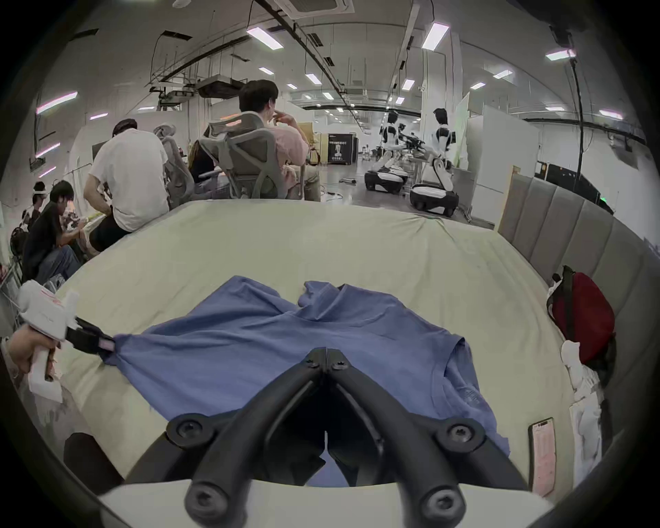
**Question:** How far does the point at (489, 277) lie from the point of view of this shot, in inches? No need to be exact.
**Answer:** Roughly 18 inches from the viewpoint.

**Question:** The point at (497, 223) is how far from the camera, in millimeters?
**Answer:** It's roughly 791 millimeters from the lens.

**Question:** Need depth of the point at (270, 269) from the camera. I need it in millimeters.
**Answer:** Around 471 millimeters.

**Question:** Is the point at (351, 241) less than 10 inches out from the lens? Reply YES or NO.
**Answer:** NO

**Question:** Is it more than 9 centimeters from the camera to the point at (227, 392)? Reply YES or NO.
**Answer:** YES

